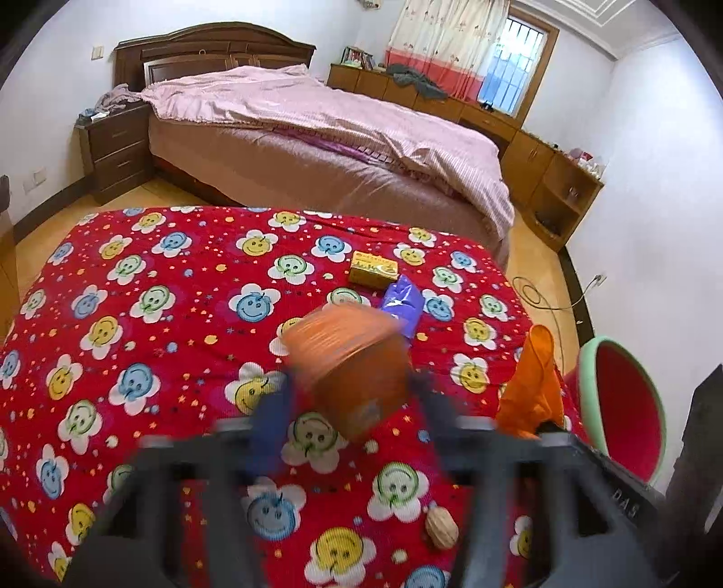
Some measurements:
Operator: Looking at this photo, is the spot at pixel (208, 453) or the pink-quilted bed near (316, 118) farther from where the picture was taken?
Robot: Looks like the pink-quilted bed near (316, 118).
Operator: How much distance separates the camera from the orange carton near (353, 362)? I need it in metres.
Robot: It's about 0.109 metres away.
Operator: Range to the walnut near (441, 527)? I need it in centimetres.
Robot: 11.0 centimetres from the camera.
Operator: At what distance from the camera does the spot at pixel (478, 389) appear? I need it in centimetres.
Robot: 19.9 centimetres.
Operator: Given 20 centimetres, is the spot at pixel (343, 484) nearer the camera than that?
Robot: yes
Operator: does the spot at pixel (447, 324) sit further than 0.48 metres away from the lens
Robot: no
